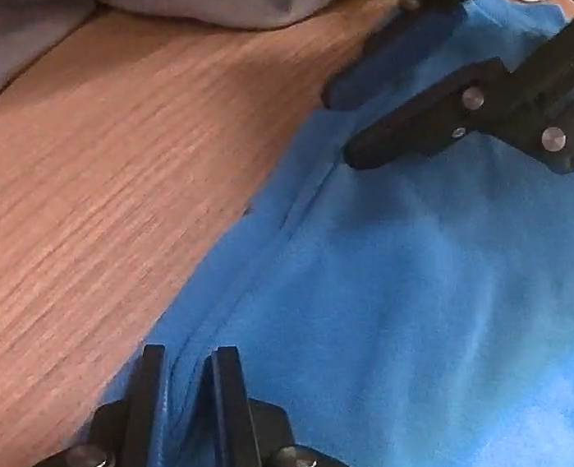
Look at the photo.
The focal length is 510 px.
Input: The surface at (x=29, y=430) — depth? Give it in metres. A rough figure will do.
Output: 0.11 metres
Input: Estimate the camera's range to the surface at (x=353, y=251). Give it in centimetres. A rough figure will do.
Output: 15 centimetres
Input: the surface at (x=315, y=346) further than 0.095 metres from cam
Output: Yes
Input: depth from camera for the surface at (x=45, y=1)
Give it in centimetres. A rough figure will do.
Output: 17 centimetres
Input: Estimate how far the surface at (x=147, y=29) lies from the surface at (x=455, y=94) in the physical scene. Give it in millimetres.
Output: 129 millimetres
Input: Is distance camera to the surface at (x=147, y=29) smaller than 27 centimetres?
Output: Yes
